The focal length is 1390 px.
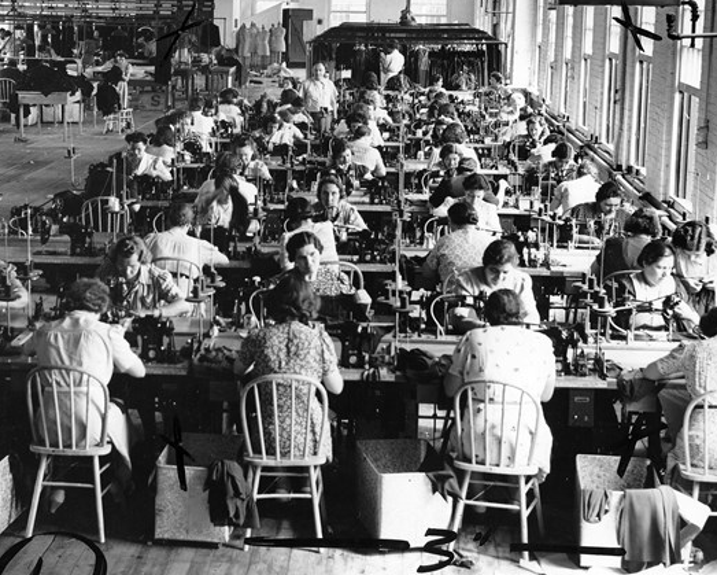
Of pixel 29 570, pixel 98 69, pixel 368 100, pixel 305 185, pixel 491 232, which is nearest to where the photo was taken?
pixel 29 570

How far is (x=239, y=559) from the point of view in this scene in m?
5.95

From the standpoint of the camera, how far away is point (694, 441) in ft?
19.1

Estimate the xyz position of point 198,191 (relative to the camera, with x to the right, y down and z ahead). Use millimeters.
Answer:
(-1364, -816, 11848)

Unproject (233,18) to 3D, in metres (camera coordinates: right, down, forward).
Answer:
(-3.52, -7.58, 39.24)

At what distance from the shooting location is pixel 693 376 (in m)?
5.88

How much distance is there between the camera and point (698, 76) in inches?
451

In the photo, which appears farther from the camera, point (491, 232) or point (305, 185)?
point (305, 185)

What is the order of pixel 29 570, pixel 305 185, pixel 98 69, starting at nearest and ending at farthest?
pixel 29 570 → pixel 305 185 → pixel 98 69

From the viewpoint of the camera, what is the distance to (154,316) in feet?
22.0

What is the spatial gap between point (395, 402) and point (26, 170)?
13150 millimetres

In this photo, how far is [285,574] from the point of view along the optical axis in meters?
5.80

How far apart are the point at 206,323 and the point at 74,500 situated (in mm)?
1159

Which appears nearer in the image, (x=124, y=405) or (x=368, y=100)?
(x=124, y=405)

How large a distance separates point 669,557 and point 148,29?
79.8 ft

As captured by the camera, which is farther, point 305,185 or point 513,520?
point 305,185

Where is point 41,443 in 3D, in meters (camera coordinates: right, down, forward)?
(-1.35, 0.67, 5.95)

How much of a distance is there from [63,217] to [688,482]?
21.4 ft

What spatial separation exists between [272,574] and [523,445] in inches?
46.3

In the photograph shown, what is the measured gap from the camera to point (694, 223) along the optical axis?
27.5 feet

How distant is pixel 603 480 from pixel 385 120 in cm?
1211

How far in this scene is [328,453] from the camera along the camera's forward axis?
5.95 metres

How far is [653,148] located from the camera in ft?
43.2
